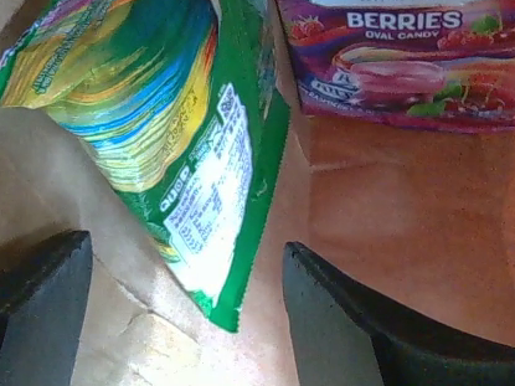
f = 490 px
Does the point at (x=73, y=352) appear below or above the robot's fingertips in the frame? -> Below
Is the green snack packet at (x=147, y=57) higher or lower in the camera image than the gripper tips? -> Higher
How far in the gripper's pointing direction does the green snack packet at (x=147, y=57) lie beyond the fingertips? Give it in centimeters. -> About 1.8 cm
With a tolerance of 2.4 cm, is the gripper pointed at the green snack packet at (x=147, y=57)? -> No
